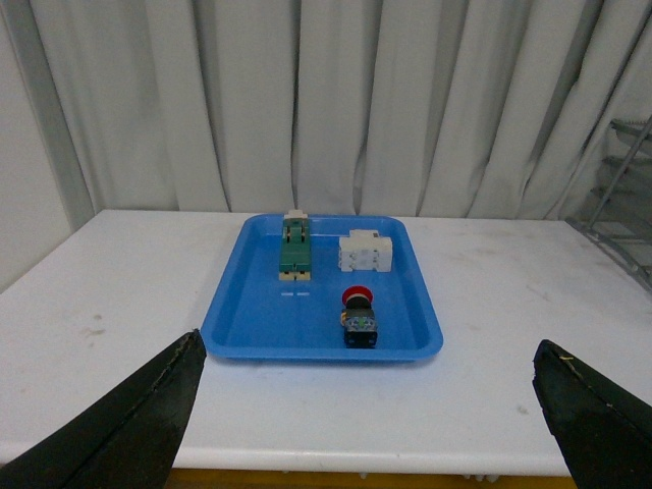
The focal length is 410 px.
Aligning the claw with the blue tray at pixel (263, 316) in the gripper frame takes 3.4 inches to the left and 10.1 inches down.
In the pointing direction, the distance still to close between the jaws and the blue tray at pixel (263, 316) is 12.6 inches.
